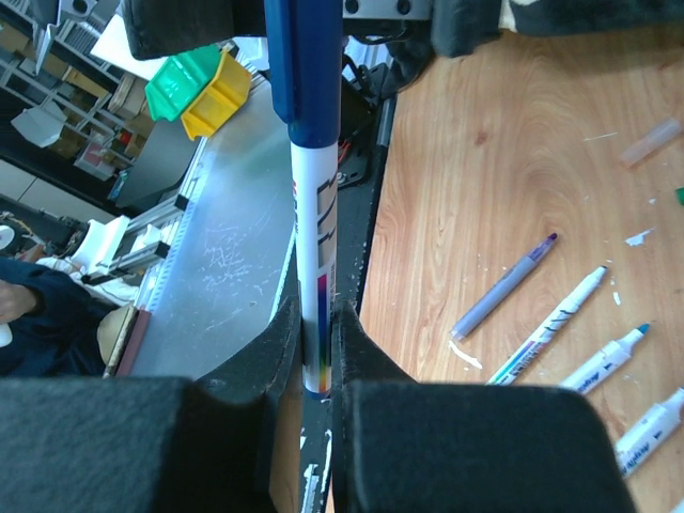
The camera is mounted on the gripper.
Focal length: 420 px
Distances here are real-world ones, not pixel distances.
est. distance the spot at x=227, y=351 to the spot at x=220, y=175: 40.8 centimetres
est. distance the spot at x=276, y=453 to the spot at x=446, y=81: 48.6 centimetres
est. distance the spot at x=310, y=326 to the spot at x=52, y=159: 468.2 centimetres
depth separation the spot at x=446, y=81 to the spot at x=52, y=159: 338.4 centimetres
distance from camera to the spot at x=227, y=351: 51.7 centimetres
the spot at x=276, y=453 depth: 6.2 centimetres
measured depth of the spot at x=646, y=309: 24.5 centimetres
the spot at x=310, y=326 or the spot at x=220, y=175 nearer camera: the spot at x=310, y=326
